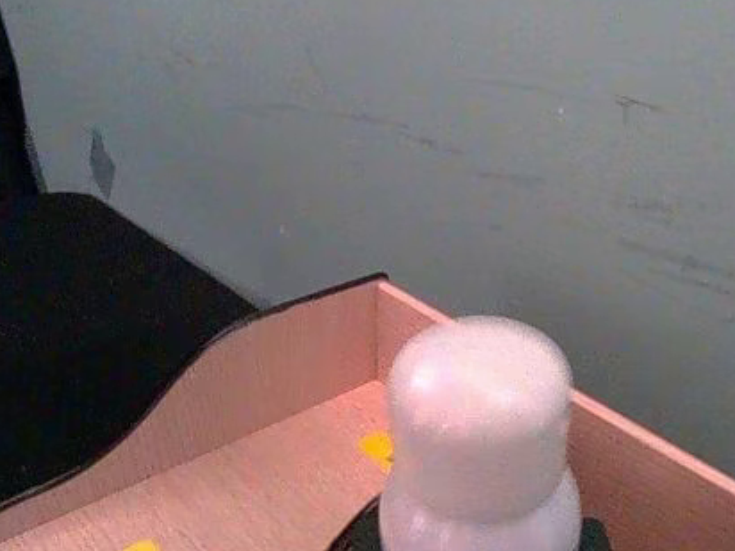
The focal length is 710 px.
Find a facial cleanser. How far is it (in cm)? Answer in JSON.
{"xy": [478, 500], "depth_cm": 11.8}
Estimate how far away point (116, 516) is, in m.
0.262
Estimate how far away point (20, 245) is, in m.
0.665
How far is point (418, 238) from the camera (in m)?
0.418
